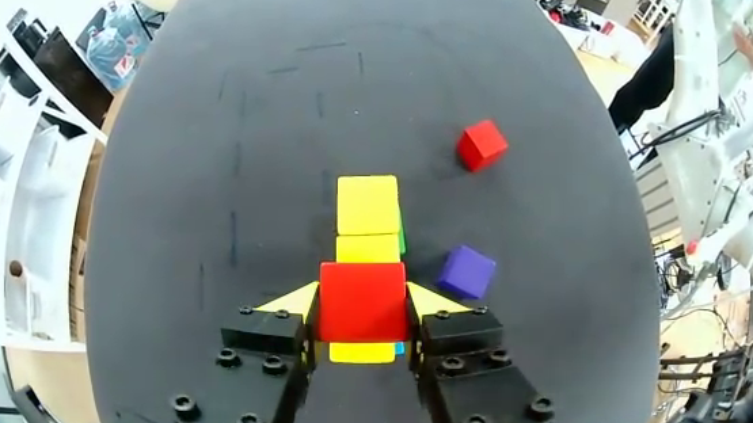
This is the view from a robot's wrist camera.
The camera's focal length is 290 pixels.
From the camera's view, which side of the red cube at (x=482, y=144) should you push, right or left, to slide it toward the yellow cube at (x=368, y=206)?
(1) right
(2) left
1
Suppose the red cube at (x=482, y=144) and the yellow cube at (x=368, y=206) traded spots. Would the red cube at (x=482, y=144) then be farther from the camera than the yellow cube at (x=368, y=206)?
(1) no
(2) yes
1
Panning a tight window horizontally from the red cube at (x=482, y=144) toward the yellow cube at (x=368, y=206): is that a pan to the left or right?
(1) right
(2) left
2
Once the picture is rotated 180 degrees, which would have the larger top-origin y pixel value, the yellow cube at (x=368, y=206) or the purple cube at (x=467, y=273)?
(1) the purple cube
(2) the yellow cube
2
